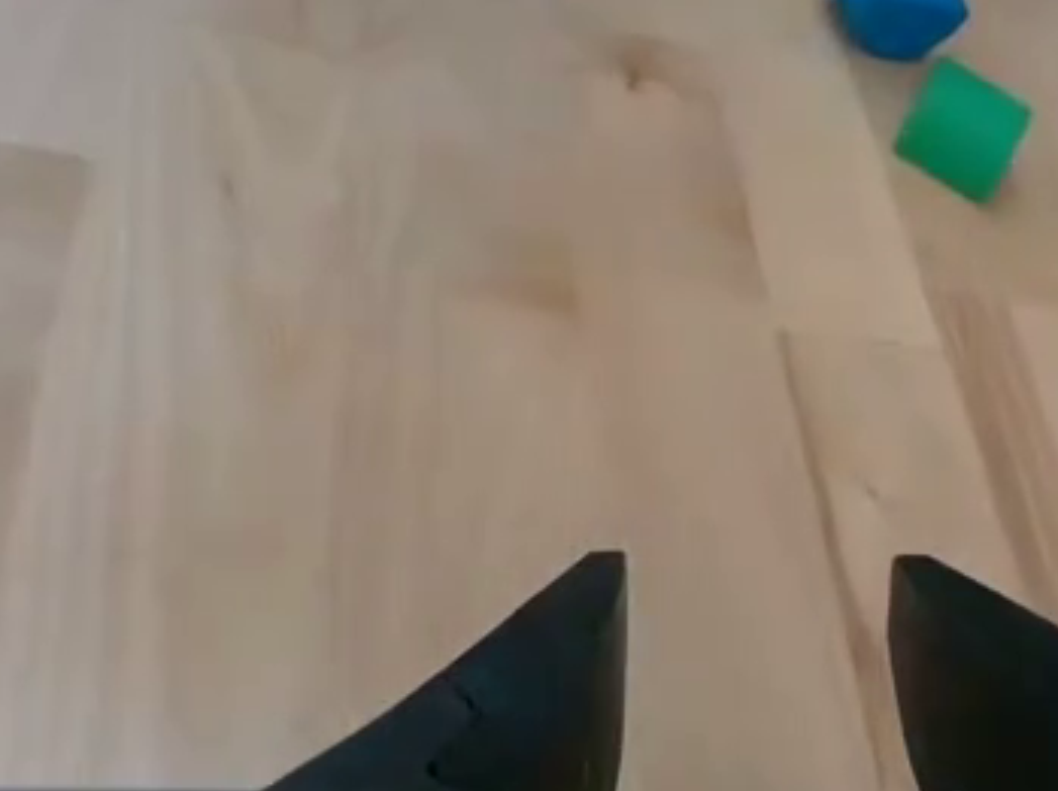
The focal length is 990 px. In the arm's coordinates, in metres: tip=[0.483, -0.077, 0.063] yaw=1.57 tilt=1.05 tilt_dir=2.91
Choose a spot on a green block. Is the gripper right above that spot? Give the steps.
Green block: pixel (968, 125)
Going straight down, the gripper lands at: (590, 787)
Error right in the picture ≈ 0.092 m
Error up in the picture ≈ 0.185 m
Picture right, in the arm's axes = (cos(yaw), sin(yaw)) = (cos(1.57), sin(1.57)) = (0.001, 1.000)
Picture up, in the arm's axes = (-sin(yaw), cos(yaw)) = (-1.000, 0.001)
Move = error right * picture right + error up * picture up = 0.092 * (0.001, 1.000) + 0.185 * (-1.000, 0.001) = (-0.185, 0.092) m
Target = tip + move = (0.483, -0.077) + (-0.185, 0.092) = (0.298, 0.015) m
Length of the move = sqrt((-0.185)^2 + 0.092^2) = 0.207 m
Lined up (within 0.02 m)? 0.207 >= 0.02, so no
